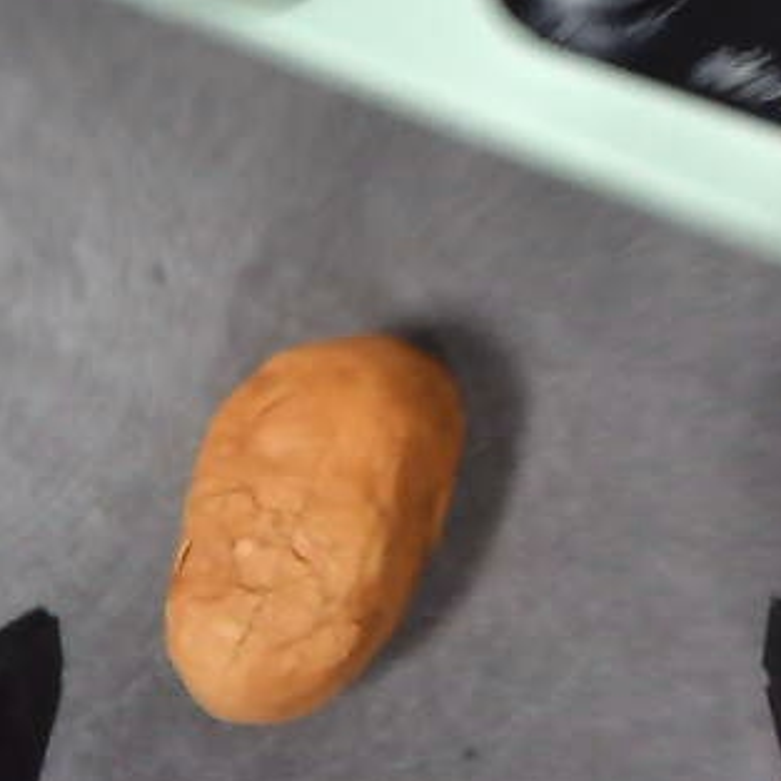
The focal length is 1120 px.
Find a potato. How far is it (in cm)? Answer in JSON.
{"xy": [328, 462], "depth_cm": 23.6}
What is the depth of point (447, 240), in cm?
28.2
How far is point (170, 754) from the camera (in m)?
0.291
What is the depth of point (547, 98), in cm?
22.0
